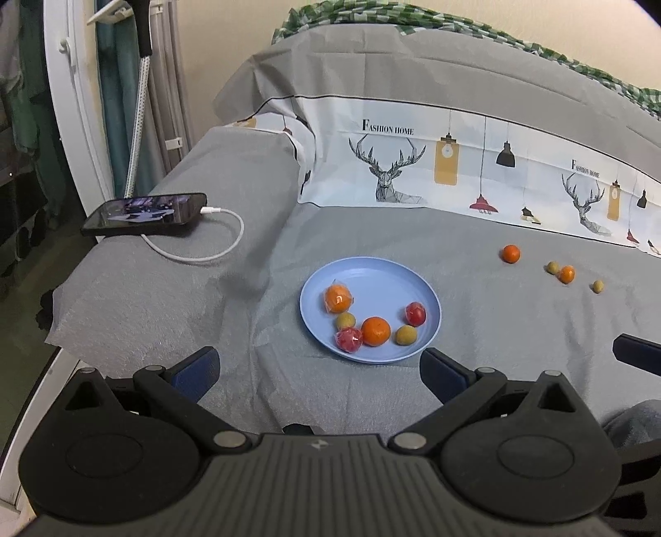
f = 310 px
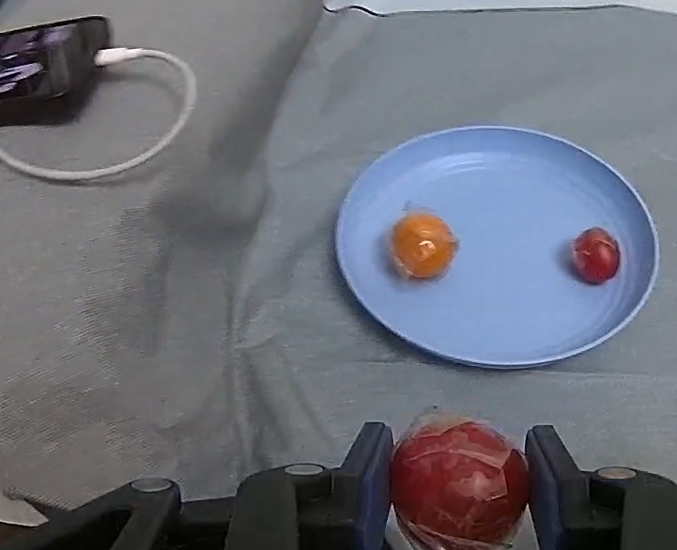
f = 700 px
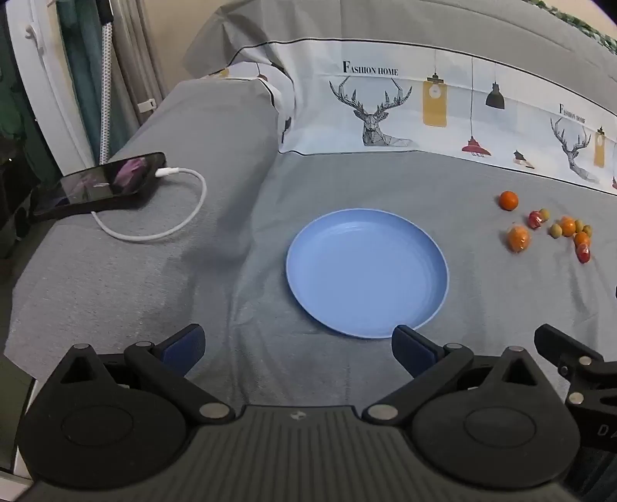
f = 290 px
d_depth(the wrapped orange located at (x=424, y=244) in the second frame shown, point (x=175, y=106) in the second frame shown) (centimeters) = 7.2
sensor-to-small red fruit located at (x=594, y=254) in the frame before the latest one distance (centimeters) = 39.8
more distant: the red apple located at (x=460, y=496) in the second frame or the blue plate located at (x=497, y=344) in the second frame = blue plate
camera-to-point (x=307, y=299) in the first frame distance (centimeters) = 43.2
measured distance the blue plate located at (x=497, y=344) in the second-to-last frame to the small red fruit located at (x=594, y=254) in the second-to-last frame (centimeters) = 8.3
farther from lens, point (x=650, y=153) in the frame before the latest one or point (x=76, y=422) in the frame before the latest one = point (x=650, y=153) in the frame before the latest one
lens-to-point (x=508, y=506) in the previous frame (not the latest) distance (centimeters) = 12.2
